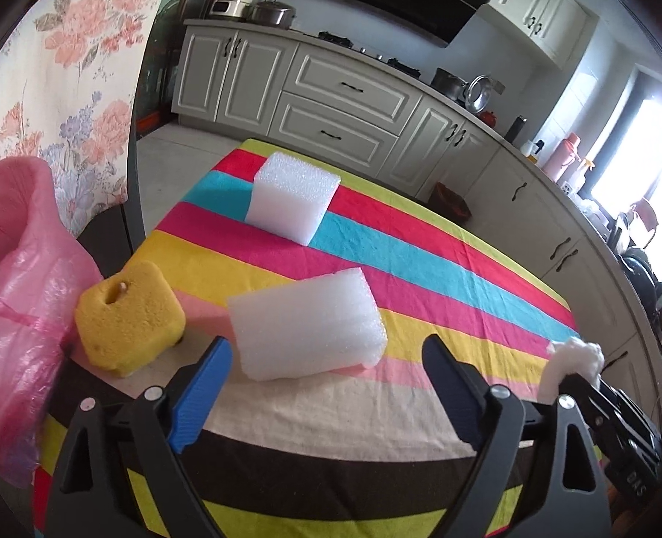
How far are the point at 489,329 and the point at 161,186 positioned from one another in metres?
1.36

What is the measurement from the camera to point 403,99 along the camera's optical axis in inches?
47.68

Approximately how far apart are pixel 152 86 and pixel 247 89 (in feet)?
2.53

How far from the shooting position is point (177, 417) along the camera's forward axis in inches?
2.40

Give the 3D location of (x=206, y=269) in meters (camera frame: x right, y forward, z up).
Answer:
(-0.096, 0.187, 0.000)

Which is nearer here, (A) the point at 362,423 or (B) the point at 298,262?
(A) the point at 362,423

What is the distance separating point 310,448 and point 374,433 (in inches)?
1.82

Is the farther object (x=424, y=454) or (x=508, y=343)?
(x=508, y=343)

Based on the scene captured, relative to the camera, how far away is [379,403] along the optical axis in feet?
0.56

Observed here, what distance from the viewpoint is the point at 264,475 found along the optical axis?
114 mm

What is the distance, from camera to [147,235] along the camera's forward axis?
2.816 ft

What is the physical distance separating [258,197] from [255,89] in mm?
1487

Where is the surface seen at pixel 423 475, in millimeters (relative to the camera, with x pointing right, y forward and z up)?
(68, 139, -151)

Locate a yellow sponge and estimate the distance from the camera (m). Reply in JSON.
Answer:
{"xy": [130, 319], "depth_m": 0.112}

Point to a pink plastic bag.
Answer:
(25, 312)

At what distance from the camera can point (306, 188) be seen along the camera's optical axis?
8.42 inches

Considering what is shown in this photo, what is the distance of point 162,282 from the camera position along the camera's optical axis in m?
0.13

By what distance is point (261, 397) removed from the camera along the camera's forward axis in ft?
0.48

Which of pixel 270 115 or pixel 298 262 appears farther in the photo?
pixel 270 115
